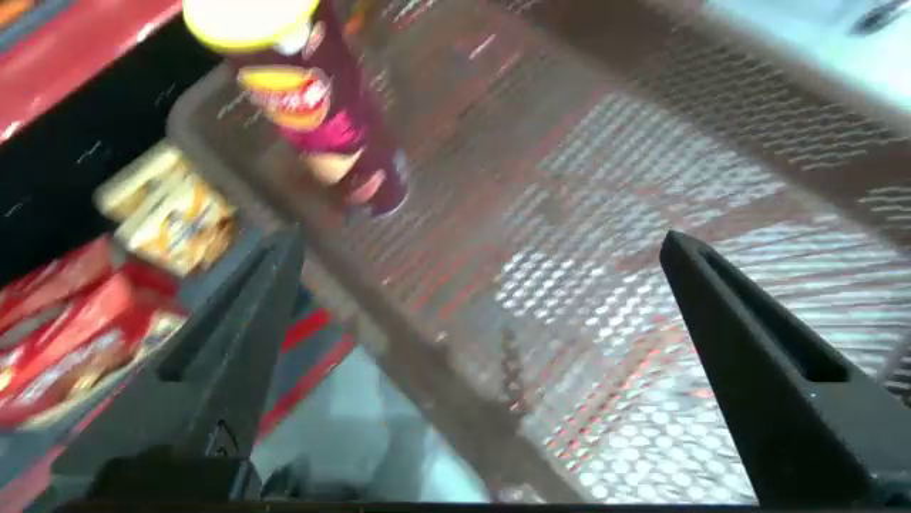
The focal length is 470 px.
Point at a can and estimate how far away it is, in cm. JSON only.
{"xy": [276, 37], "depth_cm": 23.1}
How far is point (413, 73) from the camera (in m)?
0.48
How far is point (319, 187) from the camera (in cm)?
43.7
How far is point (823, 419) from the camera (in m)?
0.07
